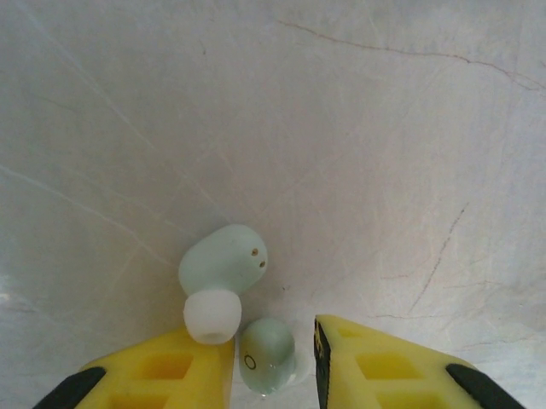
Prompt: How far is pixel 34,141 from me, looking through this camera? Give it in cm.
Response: 6.2 cm

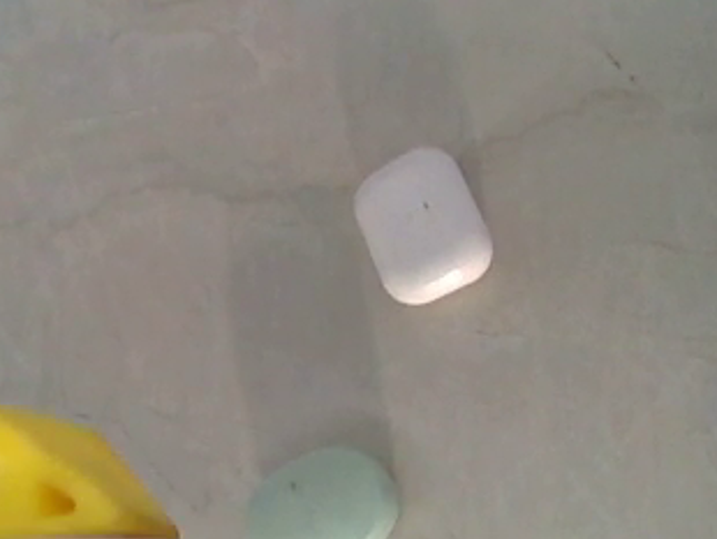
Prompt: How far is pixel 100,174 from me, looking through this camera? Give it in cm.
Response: 45.9 cm

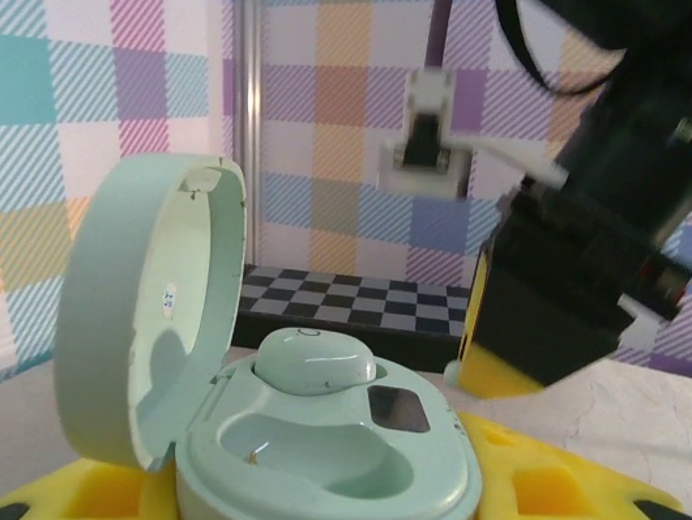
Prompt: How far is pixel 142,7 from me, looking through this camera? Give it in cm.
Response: 64.0 cm

